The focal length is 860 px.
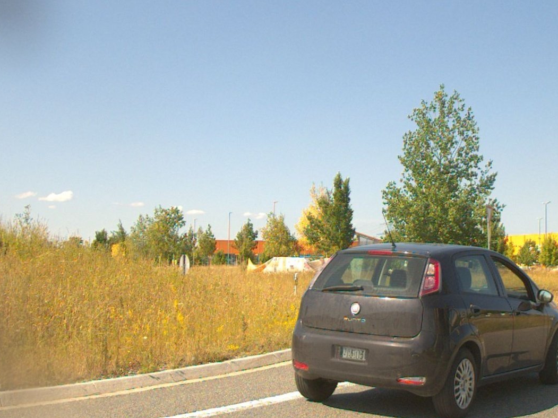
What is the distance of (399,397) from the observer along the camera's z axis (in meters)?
6.95

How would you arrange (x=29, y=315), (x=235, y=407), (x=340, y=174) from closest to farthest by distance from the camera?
1. (x=235, y=407)
2. (x=29, y=315)
3. (x=340, y=174)

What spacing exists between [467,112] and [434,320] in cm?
4374

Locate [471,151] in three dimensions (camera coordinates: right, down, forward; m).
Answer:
(11.32, -3.23, 50.02)

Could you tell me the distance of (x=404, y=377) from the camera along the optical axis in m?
6.81

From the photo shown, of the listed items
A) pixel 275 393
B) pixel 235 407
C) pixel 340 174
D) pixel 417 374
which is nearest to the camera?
pixel 417 374

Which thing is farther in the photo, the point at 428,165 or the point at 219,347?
the point at 428,165

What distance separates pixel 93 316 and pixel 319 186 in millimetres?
62957

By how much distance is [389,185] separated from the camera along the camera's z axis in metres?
50.4

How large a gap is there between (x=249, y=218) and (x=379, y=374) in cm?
7134

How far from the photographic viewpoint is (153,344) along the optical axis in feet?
34.5

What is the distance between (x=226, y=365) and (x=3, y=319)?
10.4ft

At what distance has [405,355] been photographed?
22.3ft

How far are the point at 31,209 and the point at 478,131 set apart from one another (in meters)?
36.2

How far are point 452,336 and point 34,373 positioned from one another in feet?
14.4

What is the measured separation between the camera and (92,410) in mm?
7696

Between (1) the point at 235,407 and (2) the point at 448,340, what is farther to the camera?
(1) the point at 235,407

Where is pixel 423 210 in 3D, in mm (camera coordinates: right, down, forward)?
(8207, 104, 48367)

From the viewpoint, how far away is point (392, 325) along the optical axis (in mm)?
6904

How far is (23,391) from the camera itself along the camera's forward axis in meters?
8.02

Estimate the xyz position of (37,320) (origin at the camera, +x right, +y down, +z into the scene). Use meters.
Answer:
(-3.03, 1.34, 10.87)

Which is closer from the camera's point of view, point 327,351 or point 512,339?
point 327,351

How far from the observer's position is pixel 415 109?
164 feet
